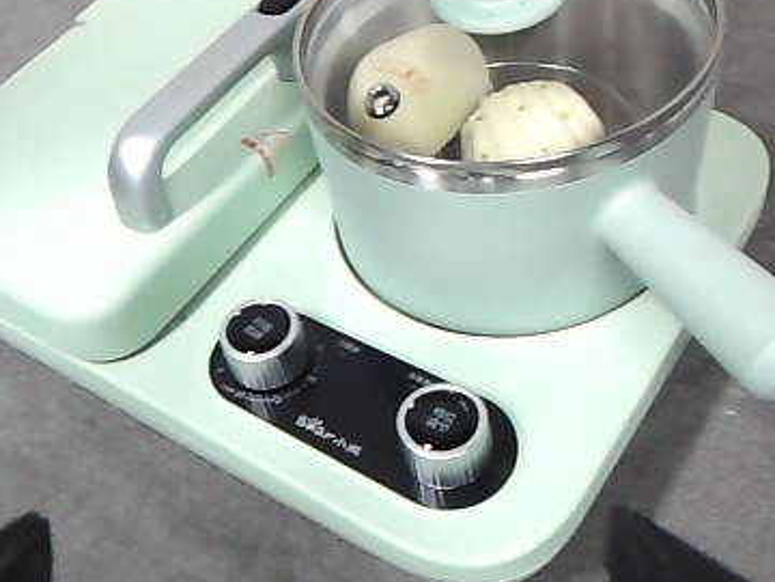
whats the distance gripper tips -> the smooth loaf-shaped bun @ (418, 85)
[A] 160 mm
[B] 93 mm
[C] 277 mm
C
